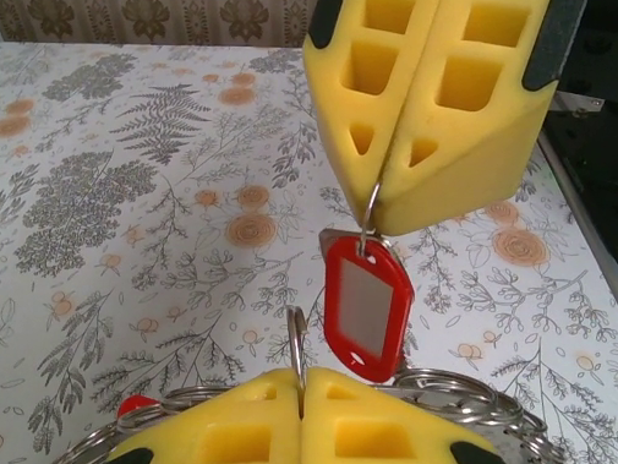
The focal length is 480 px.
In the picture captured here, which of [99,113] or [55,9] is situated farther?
[55,9]

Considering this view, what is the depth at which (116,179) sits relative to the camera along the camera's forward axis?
0.415 m

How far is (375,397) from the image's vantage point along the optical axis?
7.8 centimetres

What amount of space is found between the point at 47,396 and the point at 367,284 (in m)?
0.250

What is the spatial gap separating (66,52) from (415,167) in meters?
0.664

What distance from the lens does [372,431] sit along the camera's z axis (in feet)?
0.240

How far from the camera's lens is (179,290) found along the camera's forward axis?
327 mm

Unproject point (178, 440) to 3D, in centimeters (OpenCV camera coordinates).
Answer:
(-1.8, 2.9, 6.7)

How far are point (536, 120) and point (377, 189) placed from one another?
32 mm

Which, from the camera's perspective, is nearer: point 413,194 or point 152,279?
point 413,194

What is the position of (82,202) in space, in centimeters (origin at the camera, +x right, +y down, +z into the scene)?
(-19.1, -2.5, 39.3)

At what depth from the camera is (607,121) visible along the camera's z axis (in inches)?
14.90

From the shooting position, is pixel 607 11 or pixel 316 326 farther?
pixel 316 326

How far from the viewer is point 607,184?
0.397 meters

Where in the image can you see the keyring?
(296, 339)

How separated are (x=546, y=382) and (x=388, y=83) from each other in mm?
252

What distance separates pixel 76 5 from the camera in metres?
0.652

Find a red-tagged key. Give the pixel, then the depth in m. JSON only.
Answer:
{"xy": [367, 305], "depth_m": 0.102}

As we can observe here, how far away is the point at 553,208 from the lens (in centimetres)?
39.2
